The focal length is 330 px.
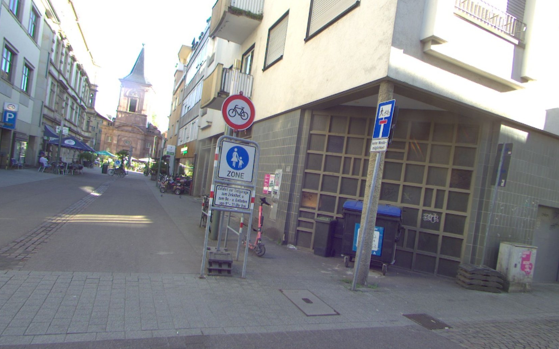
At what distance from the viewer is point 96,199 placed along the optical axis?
14633 millimetres

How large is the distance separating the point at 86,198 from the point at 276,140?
9490mm

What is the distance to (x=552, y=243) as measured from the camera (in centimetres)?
884

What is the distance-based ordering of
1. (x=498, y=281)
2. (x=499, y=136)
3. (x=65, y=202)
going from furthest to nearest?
(x=65, y=202), (x=499, y=136), (x=498, y=281)

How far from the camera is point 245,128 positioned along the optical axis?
18.8 ft

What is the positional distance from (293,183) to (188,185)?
752 inches

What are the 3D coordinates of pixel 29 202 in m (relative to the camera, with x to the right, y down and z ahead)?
(-7.78, 0.85, 10.23)

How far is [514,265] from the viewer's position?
703cm

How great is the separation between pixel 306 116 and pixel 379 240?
148 inches

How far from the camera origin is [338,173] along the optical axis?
8615 millimetres

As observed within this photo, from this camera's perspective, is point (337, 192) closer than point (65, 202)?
Yes

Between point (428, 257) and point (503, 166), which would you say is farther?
point (428, 257)

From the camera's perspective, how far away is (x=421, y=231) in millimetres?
7771

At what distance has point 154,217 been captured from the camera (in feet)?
35.9

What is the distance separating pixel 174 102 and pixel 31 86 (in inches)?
737

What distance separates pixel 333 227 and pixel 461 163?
3275 millimetres

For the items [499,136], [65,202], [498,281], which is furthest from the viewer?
[65,202]

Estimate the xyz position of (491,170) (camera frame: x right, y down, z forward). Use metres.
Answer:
(4.71, -0.08, 7.39)

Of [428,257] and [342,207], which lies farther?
[342,207]

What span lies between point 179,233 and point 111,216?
9.07ft

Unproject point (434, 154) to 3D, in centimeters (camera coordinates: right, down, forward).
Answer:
(365, -45, 786)

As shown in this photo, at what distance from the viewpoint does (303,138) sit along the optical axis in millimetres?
8928

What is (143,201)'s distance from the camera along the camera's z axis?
52.2 ft
